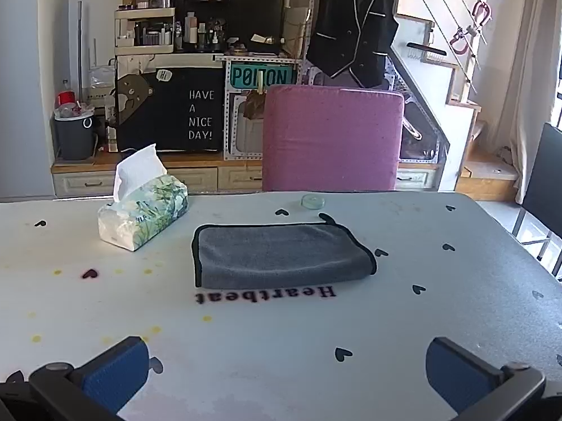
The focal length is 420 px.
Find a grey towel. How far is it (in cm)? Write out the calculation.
Pixel: (281, 255)
Edge pixels: (194, 261), (361, 245)
Size in the image = √((361 - 194)² + (261 - 245)²) = 168 px
Physical size ≈ 29.0 cm
Distance = focal length · physical size / size in the image = 420 · 29.0 / 168 = 72.5 cm
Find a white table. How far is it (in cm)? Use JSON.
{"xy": [267, 357], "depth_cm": 53.5}
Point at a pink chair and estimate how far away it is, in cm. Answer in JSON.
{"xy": [333, 137], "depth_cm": 207.9}
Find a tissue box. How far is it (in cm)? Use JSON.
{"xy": [141, 212], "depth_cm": 69.3}
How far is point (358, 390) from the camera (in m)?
0.50
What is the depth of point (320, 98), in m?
1.98
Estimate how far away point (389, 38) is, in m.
2.00
